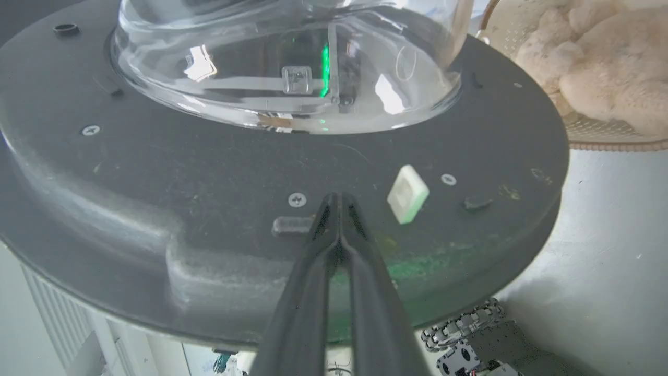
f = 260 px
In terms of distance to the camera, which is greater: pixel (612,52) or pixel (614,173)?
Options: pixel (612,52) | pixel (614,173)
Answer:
pixel (614,173)
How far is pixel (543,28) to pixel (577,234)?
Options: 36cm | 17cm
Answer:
36cm
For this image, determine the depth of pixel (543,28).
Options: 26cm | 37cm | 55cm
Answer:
37cm
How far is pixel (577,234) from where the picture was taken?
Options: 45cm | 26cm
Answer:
45cm
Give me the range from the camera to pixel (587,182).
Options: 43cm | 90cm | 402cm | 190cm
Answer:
43cm
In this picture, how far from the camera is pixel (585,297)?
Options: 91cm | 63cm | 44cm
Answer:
44cm
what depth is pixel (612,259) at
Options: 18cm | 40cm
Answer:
40cm
